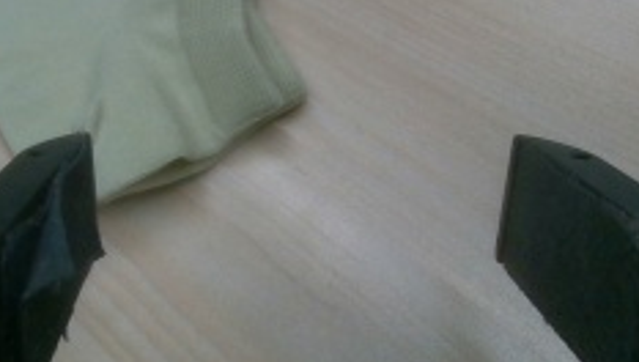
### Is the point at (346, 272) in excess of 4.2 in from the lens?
Yep.

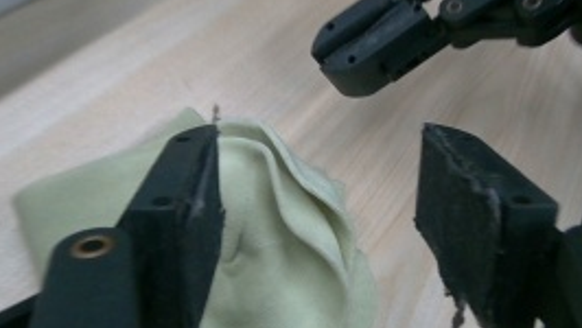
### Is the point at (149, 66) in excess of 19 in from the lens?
Nope.

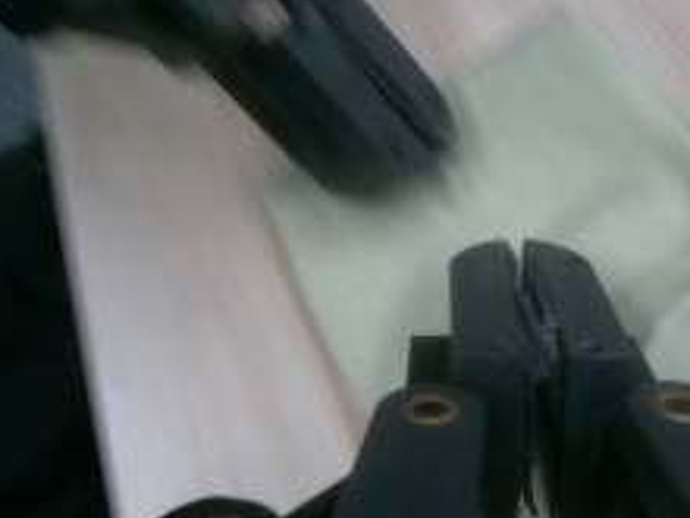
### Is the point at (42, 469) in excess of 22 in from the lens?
Nope.

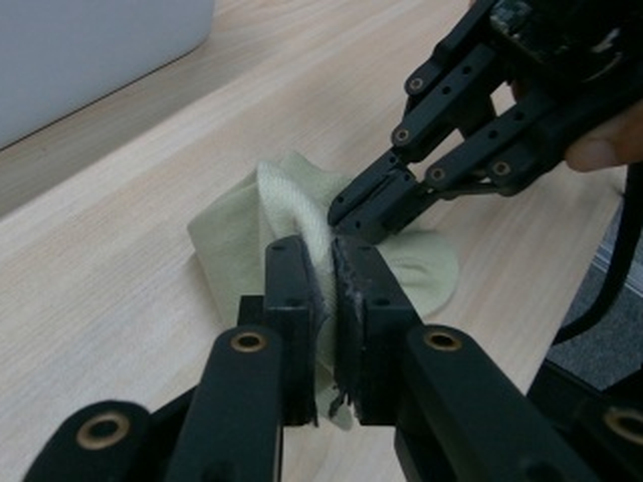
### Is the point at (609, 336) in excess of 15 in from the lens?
Yep.

